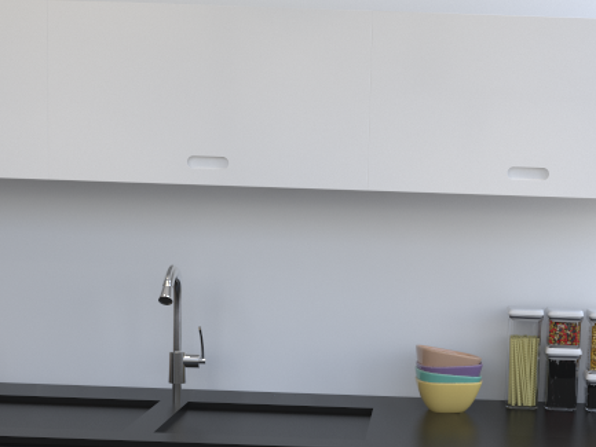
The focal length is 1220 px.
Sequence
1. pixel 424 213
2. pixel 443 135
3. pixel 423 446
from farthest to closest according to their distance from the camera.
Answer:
1. pixel 424 213
2. pixel 443 135
3. pixel 423 446

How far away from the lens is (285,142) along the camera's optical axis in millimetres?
3603

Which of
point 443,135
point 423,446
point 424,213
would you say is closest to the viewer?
point 423,446

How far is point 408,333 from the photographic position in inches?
155

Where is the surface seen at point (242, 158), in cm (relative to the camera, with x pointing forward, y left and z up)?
(362, 16, 19)

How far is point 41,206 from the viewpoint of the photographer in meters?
4.04

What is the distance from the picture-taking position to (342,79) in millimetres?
3579

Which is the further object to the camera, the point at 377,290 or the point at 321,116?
the point at 377,290

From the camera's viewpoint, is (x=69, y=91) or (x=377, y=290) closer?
(x=69, y=91)

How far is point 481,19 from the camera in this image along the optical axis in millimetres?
3531

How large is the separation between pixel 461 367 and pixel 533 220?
578mm

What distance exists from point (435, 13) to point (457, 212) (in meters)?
0.68

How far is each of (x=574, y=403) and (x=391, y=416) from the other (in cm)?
60

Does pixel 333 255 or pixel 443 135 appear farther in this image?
pixel 333 255

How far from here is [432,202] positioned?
390 centimetres

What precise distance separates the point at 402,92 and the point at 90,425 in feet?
4.27

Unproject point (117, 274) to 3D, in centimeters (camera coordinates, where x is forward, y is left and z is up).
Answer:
(402, 58, -17)

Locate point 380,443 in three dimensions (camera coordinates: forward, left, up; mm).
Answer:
(3196, -217, -583)

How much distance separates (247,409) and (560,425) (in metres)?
0.96

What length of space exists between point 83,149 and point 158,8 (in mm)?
461

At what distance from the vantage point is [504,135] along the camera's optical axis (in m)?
3.53

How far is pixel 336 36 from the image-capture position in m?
3.58

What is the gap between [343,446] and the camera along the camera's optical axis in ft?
10.4
